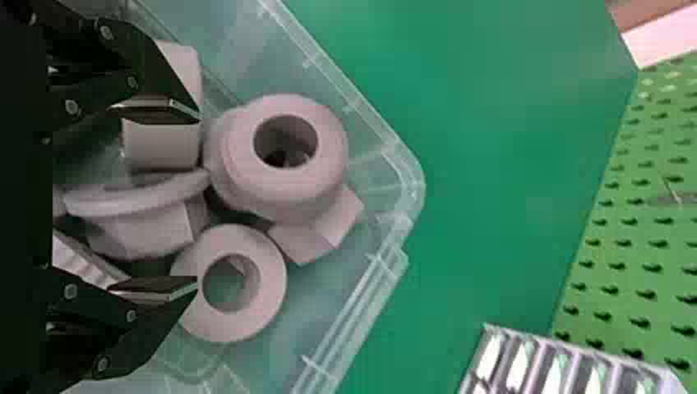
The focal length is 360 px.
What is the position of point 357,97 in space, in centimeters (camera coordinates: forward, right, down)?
(28.3, 0.6, -8.2)

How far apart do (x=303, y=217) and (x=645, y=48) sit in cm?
143.5

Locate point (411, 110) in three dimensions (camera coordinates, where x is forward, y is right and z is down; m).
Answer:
(0.517, 0.090, -0.131)

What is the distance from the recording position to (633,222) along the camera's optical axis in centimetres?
65.2

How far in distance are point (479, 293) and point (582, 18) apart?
68.9cm

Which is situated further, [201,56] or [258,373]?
[201,56]

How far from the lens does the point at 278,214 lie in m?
0.276

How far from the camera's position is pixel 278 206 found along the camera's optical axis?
0.862ft

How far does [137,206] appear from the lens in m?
0.228

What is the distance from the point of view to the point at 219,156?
293 mm

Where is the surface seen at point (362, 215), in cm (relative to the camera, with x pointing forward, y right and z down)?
(34.3, 1.2, 1.5)

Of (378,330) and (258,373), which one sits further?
(378,330)

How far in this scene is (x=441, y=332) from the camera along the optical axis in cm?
49.5

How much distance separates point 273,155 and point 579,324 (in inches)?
23.01

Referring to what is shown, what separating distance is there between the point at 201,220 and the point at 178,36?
0.187m

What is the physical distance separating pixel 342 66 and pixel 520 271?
0.438 meters

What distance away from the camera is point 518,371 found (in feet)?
1.467

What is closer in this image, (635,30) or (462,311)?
(462,311)

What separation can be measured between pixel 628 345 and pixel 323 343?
1.720 feet

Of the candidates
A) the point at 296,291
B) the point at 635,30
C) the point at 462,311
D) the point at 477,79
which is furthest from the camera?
the point at 635,30

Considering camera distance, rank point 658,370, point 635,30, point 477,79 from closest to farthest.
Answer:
1. point 658,370
2. point 477,79
3. point 635,30

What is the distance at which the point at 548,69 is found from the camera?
0.703 meters

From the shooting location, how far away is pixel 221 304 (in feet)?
1.097
